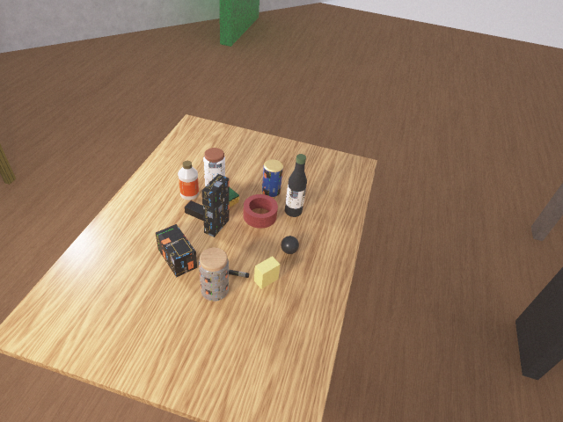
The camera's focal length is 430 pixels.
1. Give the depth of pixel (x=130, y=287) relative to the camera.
1.18 m
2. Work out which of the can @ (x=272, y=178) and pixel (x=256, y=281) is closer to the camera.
Pixel (x=256, y=281)
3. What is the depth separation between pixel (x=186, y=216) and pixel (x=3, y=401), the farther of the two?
0.23 m
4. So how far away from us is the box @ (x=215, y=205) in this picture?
1.26 m
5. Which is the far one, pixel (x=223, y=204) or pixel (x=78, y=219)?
Pixel (x=78, y=219)
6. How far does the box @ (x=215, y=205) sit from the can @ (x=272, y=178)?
0.25 m
